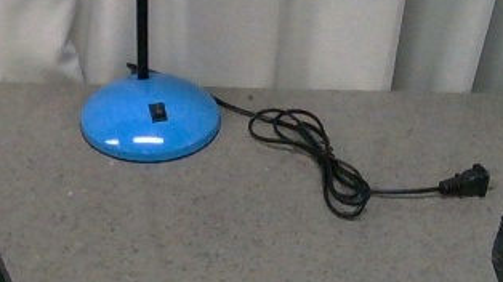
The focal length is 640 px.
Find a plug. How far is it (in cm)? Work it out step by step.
Position in the image: (473, 181)
Edge pixels: (444, 180), (489, 180)
Size in the image = 489 - 444 = 45 px
Actual size ≈ 3.8 cm
Distance = focal length · actual size / size in the image = 640 · 3.8 / 45 = 54.0 cm
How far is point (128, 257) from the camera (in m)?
0.486
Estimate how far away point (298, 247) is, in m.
0.492
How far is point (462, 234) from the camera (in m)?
0.503
